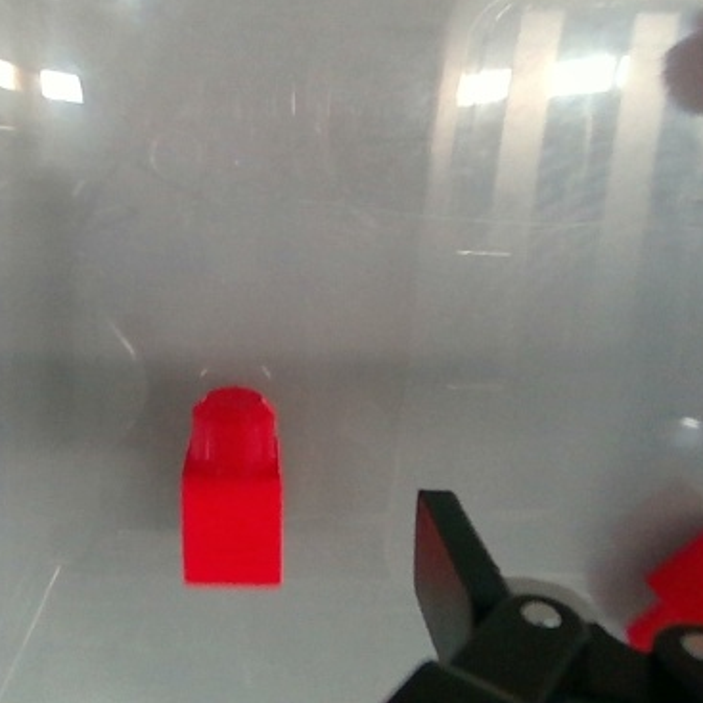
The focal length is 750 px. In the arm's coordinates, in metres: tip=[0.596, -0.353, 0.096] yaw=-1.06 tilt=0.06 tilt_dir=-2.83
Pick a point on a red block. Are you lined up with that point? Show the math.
Red block: at (234, 485)
Where the gripper would land: (213, 420)
Offset right in the picture ≈ 0.007 m
Offset up in the picture ≈ -0.016 m
Picture right, in the arm's axes = (cos(yaw), sin(yaw)) = (cos(-1.06), sin(-1.06)) = (0.489, -0.872)
Picture up, in the arm's axes = (-sin(yaw), cos(yaw)) = (0.872, 0.489)
Move = offset right × picture right + offset up × picture up = 0.007 × (0.489, -0.872) + (-0.016) × (0.872, 0.489) = (-0.011, -0.014) m
Target = tip + move = (0.596, -0.353) + (-0.011, -0.014) = (0.585, -0.367) m
Length of the move = √((-0.011)² + (-0.014)²) = 0.018 m
Lined up (within 0.02 m)? 0.018 < 0.02, so yes
